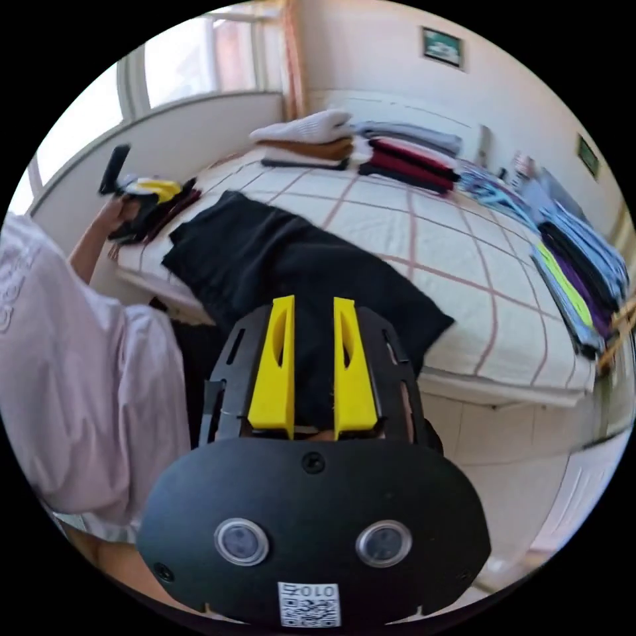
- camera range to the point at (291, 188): 50.5 cm.
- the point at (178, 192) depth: 46.7 cm.
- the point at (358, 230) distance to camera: 37.1 cm.
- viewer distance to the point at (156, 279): 45.3 cm.
